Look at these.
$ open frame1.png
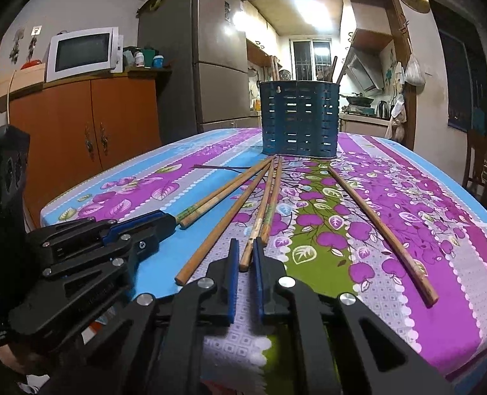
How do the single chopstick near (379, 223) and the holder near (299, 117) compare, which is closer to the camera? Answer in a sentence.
The nearer one is the single chopstick.
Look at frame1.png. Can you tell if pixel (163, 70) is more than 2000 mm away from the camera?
No.
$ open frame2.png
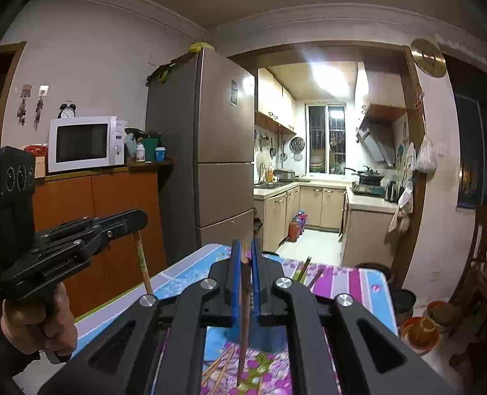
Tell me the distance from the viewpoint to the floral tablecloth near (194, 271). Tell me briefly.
Depth: 657 mm.
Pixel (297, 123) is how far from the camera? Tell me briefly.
Maybe 3380 mm.
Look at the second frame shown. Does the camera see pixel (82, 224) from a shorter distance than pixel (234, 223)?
Yes.
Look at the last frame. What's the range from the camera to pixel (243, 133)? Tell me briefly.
1280 mm or so.
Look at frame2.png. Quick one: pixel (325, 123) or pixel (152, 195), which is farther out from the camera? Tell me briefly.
Looks like pixel (325, 123).
